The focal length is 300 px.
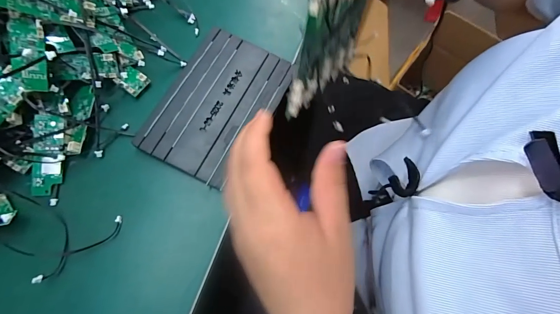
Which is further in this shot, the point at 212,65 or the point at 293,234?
the point at 212,65

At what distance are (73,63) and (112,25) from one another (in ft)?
0.176

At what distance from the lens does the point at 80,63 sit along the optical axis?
280 mm

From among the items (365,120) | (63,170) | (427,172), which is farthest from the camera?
(365,120)

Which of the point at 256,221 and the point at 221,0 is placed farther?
the point at 221,0

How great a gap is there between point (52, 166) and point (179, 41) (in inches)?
6.70

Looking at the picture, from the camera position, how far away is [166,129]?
276 mm

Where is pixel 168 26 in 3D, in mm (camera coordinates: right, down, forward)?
(-121, -142, 325)

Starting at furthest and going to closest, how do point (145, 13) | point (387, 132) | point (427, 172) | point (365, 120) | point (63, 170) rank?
point (365, 120) > point (387, 132) > point (145, 13) > point (63, 170) > point (427, 172)

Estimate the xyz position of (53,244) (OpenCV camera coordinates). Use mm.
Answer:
(-187, 72, 247)

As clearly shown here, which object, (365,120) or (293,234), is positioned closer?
(293,234)

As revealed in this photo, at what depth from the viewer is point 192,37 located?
321mm

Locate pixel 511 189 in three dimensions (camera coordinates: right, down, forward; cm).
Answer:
(14.0, 2.0, 18.1)

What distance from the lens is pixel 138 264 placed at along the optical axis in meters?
0.343

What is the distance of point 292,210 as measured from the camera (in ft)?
0.601

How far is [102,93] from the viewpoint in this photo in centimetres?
28.8

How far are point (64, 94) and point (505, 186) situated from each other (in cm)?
36.6

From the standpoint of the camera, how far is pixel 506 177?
0.188 m

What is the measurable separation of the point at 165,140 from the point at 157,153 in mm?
14

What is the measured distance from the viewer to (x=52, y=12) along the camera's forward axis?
0.255 metres

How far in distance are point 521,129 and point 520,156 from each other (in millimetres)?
18

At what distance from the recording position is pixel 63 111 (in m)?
0.277

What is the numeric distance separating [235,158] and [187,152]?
101 mm
